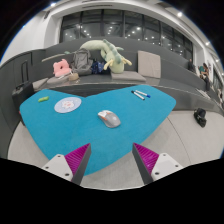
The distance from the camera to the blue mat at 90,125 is 40 cm.
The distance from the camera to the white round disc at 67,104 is 54 cm.
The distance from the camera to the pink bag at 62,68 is 116 cm.
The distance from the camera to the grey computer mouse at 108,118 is 40 cm.
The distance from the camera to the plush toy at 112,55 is 101 cm.
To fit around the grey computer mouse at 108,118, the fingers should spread 6 cm.
